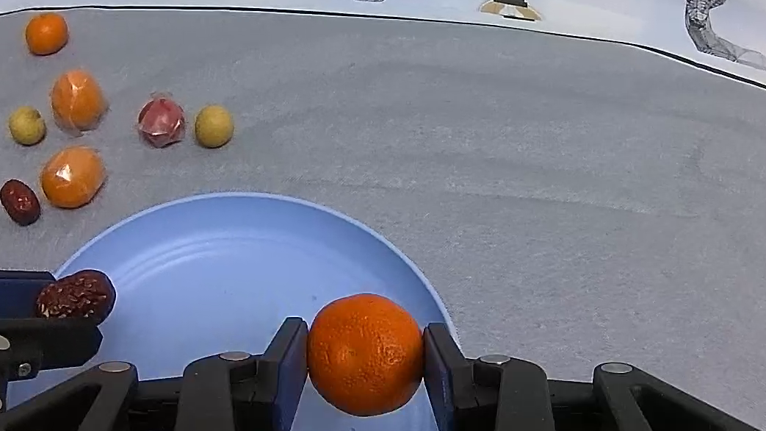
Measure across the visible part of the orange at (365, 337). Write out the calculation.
Actual size ≈ 3.2 cm
Edge pixels: (365, 293), (365, 415)
Size in the image = 415 - 293 = 122 px
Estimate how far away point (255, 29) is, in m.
0.434
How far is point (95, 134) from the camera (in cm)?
34.3
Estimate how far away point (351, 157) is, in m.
0.341
